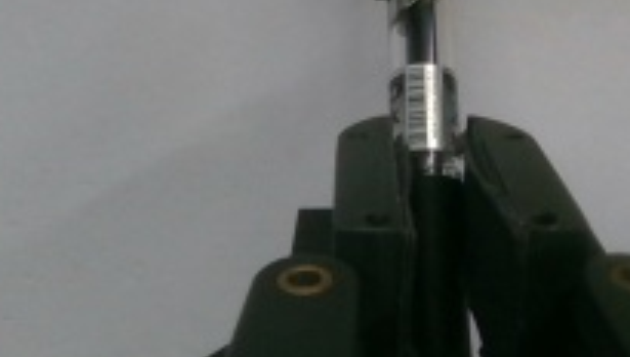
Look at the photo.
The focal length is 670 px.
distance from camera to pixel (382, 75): 6 inches
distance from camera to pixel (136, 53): 6 inches
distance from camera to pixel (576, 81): 6 inches
